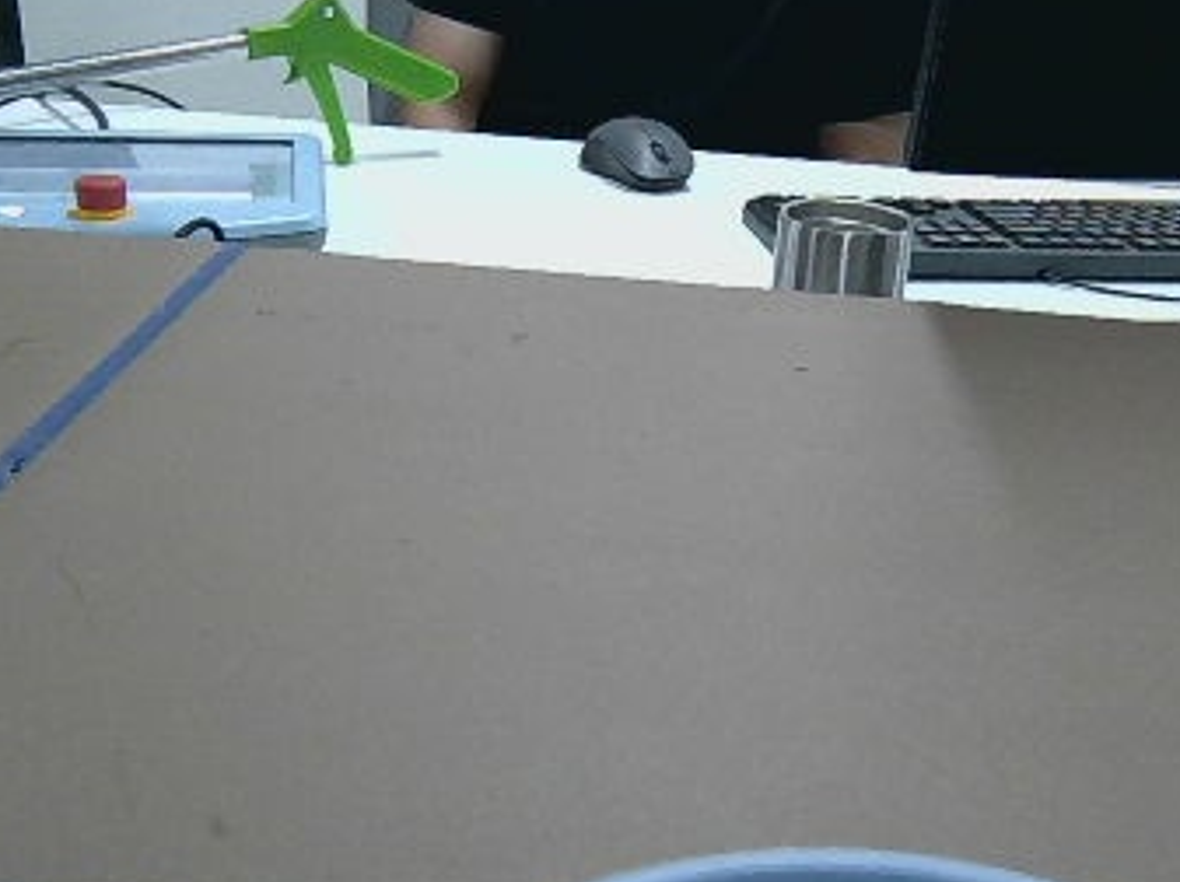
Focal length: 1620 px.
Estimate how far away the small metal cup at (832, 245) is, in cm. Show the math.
Physical size ≈ 5.5 cm
Endpoints: (775, 242), (908, 250)
Size in the image = √((908 - 775)² + (250 - 242)²) = 133 px
Distance = focal length · physical size / size in the image = 1620 · 5.5 / 133 = 67.0 cm
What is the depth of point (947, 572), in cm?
43.4
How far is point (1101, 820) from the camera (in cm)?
33.4
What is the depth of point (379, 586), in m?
0.402
